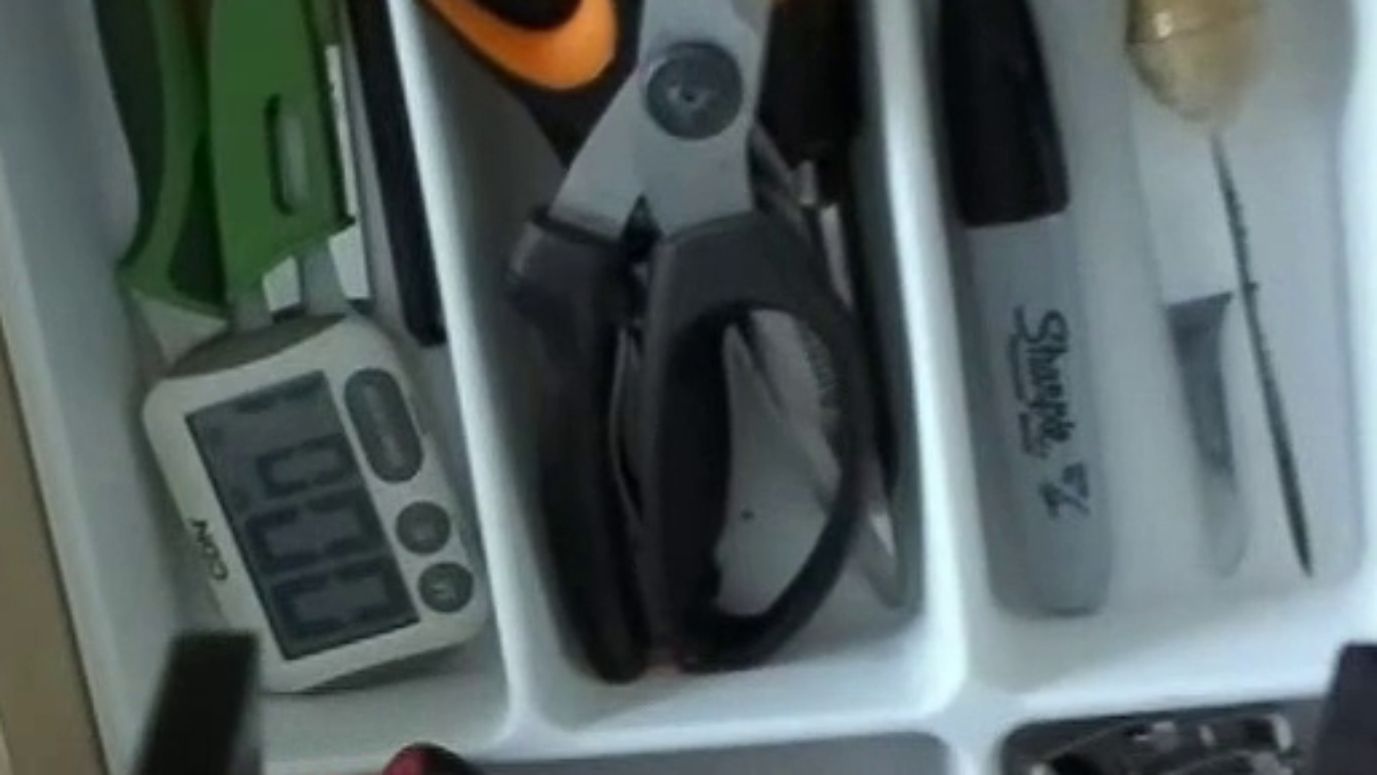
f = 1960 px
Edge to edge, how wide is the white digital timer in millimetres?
Just about 63 millimeters.
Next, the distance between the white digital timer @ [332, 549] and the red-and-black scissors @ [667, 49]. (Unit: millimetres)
I'd say 144 millimeters.
